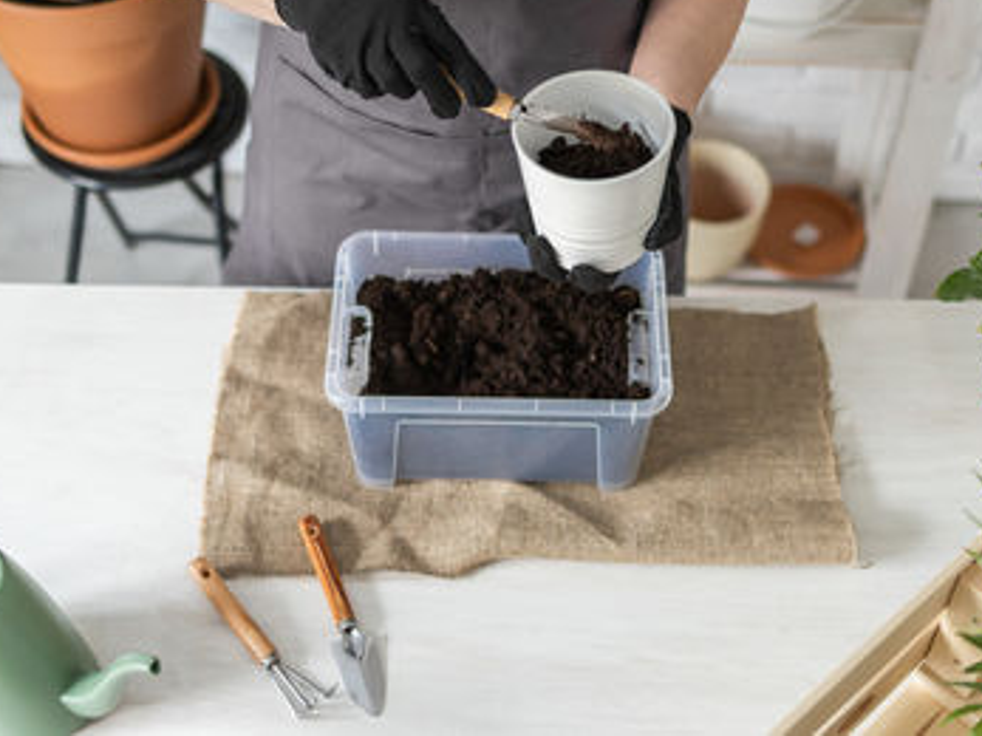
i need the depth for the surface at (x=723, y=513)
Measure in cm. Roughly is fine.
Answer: 157 centimetres.
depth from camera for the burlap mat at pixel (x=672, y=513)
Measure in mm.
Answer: 1569 millimetres.
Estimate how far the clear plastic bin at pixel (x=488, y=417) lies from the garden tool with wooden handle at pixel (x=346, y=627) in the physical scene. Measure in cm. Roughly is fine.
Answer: 22 centimetres.
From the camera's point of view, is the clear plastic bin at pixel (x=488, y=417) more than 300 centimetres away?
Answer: No.
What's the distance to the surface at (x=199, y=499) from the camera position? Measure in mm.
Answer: 1592 millimetres.
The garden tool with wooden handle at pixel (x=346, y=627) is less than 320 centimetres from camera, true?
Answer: Yes.
